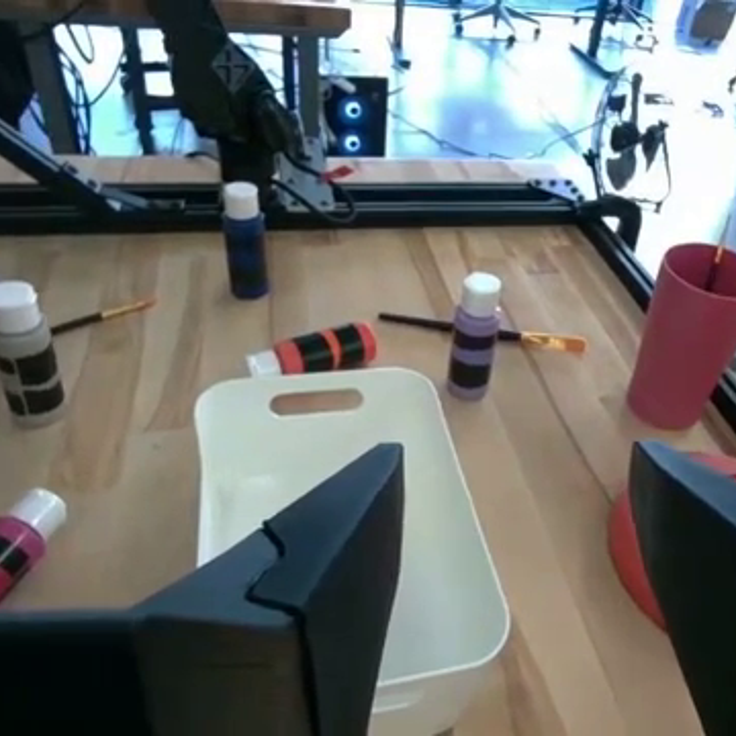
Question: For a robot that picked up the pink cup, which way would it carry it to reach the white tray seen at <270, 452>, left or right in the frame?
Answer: left

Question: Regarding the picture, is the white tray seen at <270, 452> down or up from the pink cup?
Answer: down

